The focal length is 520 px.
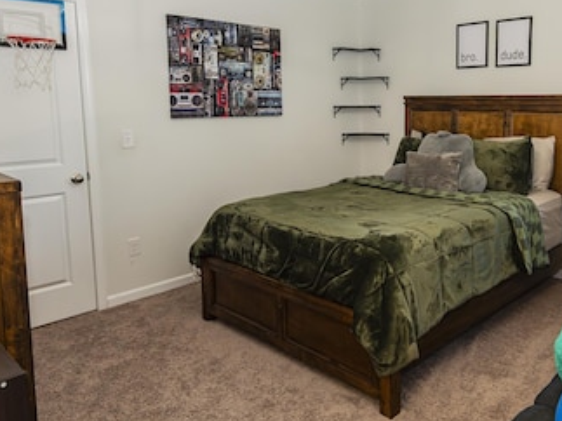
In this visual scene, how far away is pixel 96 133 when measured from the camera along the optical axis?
3769 mm

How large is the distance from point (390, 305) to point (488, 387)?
73 centimetres

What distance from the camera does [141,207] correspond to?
13.3 feet

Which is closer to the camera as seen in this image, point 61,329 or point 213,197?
point 61,329

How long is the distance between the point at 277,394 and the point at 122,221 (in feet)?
6.15

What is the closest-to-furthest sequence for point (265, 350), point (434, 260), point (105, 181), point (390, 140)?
point (434, 260), point (265, 350), point (105, 181), point (390, 140)

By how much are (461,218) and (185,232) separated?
7.45 ft

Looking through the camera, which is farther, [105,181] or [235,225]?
[105,181]

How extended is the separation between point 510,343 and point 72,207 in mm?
2930

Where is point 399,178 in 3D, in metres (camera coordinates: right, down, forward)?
(0.94, -0.25, 3.97)

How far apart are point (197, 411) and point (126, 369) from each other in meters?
0.64

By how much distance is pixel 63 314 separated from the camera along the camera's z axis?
3841 millimetres

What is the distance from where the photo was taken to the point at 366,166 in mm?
5229

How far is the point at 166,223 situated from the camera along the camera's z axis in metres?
4.20

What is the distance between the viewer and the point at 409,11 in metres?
4.52

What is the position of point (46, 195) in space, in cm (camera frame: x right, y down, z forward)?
(-145, -12, 367)

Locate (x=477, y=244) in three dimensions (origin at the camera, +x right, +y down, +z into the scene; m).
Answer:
(1.11, 0.19, 2.80)

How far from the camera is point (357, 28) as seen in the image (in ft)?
16.5

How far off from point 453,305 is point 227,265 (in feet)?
4.58

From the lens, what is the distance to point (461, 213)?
2946 millimetres

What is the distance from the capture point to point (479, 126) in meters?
4.07

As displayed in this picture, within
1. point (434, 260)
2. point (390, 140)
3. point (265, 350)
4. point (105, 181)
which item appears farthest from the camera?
point (390, 140)
